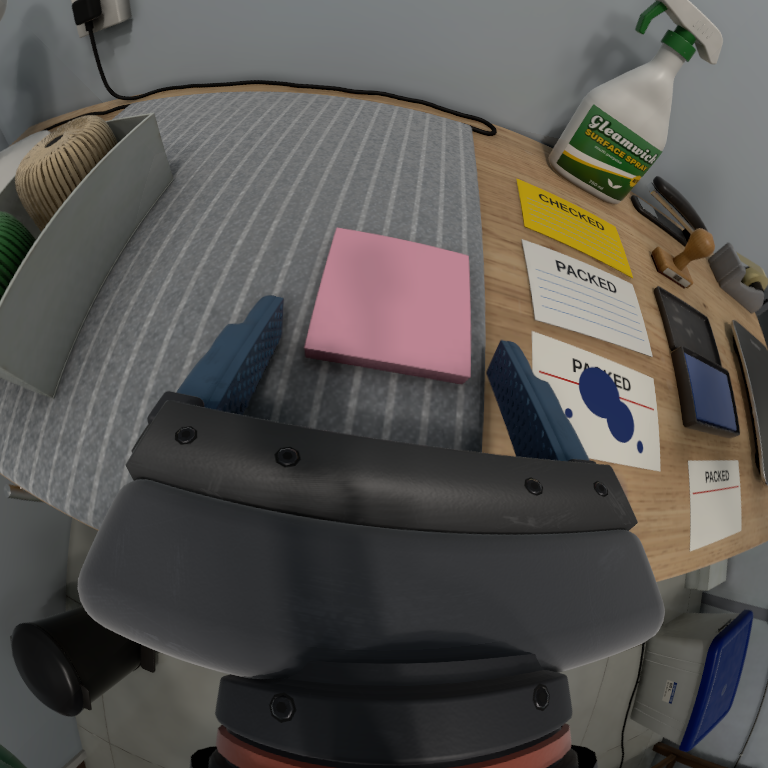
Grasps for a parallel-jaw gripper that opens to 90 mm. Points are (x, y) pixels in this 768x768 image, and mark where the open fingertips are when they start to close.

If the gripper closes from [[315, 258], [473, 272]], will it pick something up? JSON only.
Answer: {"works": true}

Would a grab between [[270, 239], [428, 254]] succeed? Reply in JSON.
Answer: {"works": false, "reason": "finger_hits_object"}

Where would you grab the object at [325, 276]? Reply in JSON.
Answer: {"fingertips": [[307, 286], [477, 319]]}

